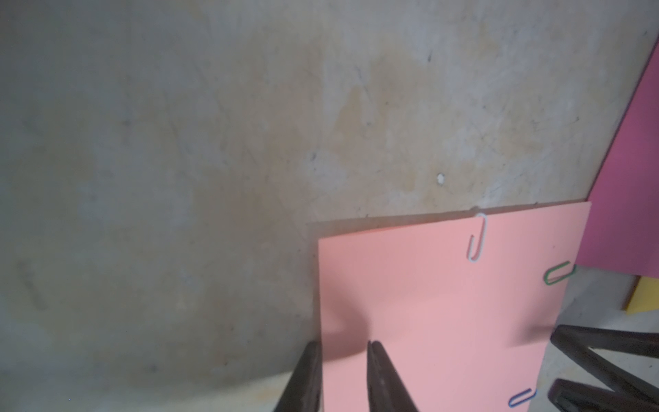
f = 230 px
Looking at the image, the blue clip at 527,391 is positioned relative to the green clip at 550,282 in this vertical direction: down.
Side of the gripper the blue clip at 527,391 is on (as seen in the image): right
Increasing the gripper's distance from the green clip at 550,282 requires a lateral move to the left.
